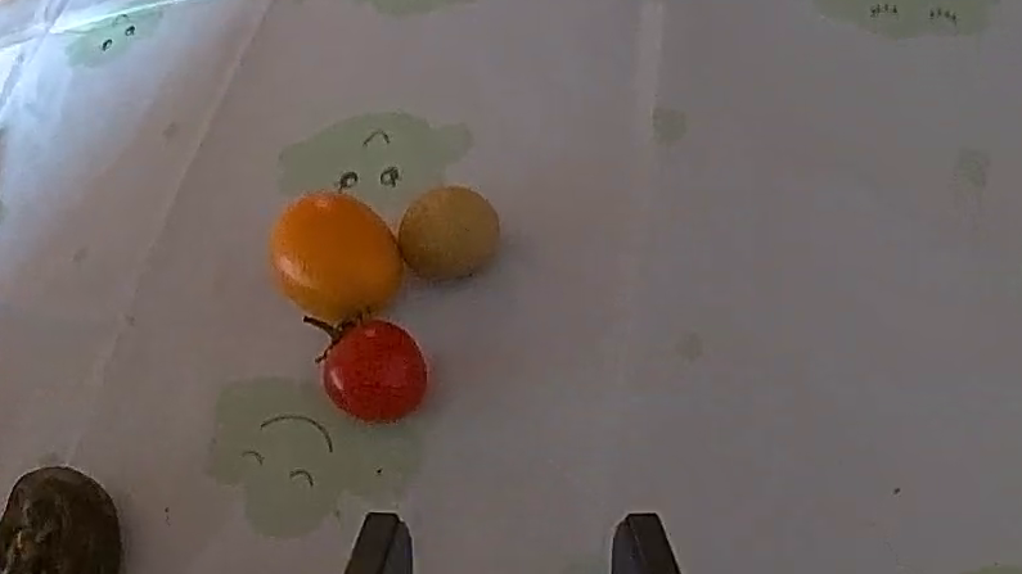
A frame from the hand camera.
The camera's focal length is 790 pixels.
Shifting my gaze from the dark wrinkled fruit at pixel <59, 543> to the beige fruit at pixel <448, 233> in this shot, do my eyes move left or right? right
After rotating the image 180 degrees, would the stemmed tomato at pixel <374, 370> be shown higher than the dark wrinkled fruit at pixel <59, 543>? no
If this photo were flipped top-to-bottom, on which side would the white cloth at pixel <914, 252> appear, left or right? right
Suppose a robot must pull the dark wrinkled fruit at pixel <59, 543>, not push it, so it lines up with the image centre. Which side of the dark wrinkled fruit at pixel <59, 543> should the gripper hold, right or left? right
